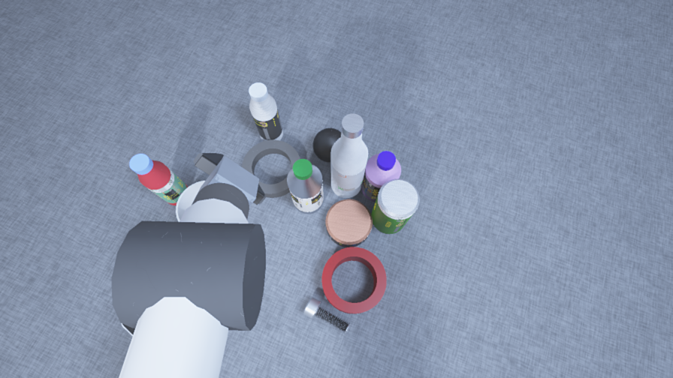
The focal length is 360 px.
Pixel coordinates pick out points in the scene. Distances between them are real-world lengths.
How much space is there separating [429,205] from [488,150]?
7.00 inches

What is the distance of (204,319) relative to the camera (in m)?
0.258

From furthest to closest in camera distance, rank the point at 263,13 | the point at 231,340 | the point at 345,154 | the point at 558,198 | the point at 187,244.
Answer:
the point at 263,13 → the point at 558,198 → the point at 231,340 → the point at 345,154 → the point at 187,244

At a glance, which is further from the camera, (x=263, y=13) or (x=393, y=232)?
(x=263, y=13)

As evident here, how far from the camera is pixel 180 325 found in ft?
0.817

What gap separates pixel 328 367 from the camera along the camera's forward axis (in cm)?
59.5

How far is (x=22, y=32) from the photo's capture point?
2.712ft

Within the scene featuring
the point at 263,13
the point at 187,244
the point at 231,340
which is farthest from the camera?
the point at 263,13

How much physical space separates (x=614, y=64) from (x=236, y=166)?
0.882 meters

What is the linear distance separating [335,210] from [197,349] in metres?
0.421

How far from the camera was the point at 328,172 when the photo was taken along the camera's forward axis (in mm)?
715

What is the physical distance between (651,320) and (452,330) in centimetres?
35.1

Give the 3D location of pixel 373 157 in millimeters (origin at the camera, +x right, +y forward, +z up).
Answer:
(64, 616, 53)

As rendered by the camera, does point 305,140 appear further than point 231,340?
Yes

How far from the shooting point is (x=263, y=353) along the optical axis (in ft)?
1.970

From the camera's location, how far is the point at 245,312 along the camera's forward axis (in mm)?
268

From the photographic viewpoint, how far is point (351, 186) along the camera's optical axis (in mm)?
638

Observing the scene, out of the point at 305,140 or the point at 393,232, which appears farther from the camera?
the point at 305,140

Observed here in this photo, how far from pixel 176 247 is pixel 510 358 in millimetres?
583

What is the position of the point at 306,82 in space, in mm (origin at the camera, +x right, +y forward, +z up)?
(-65, 789, 235)

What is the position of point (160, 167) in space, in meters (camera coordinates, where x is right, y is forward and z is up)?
(-0.289, 0.589, 0.035)

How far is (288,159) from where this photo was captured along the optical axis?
0.724 metres

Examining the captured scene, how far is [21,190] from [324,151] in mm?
592
